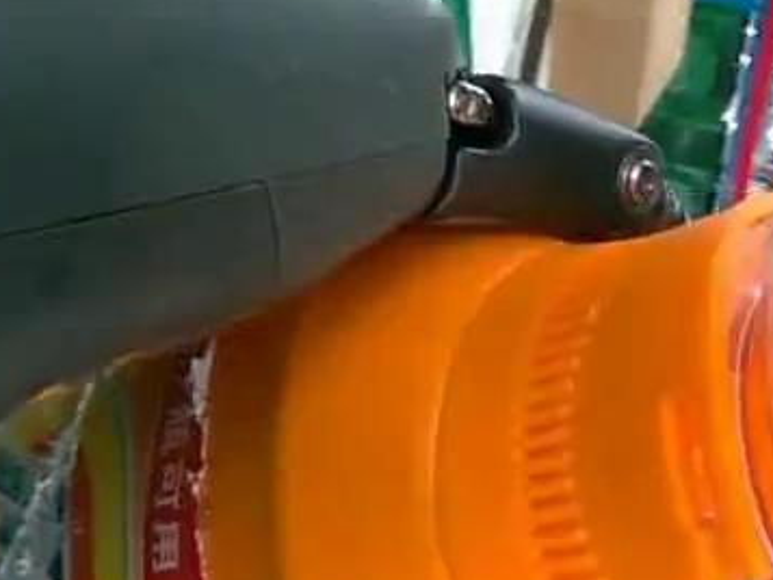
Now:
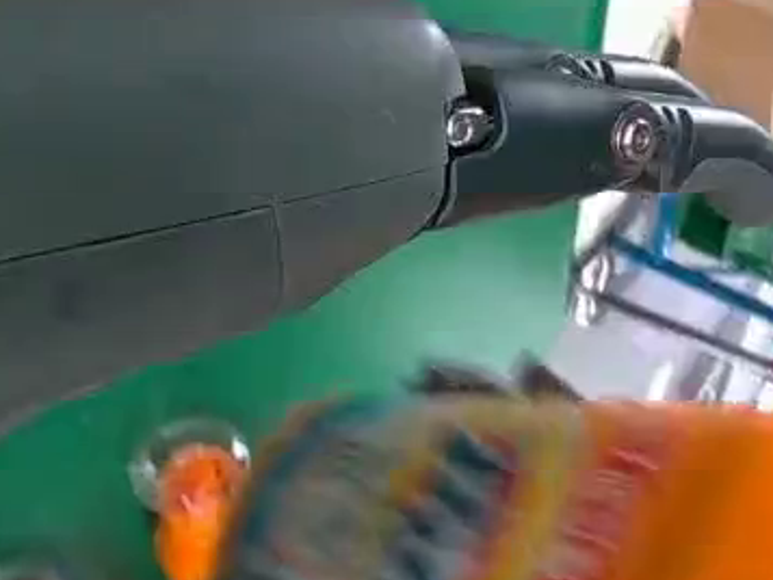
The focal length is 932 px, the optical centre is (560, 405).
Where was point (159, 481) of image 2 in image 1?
hidden
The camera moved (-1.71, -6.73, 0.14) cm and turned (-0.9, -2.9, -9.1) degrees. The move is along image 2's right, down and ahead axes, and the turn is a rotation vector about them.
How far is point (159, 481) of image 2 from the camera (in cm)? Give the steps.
In image 1: hidden, so can't triangulate
Estimated depth ≈ 51.4 cm
